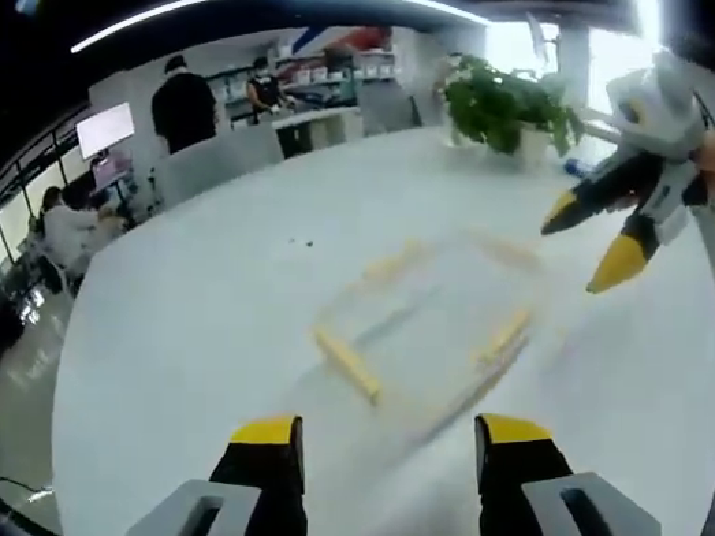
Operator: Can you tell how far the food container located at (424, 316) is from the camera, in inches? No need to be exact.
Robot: From the viewpoint of this photo, the food container located at (424, 316) is 11 inches away.
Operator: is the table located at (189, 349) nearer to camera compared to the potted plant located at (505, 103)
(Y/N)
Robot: Y
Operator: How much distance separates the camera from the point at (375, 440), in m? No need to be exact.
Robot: Looking through the camera, the point at (375, 440) is about 0.18 metres away.
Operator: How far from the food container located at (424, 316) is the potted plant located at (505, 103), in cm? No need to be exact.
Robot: A string stretched from the potted plant located at (505, 103) to the food container located at (424, 316) would measure 55 centimetres.
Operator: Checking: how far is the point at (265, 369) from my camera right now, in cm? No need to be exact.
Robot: The estimated depth of the point at (265, 369) from the camera is 24 centimetres.
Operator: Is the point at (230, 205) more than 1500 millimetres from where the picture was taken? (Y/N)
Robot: N
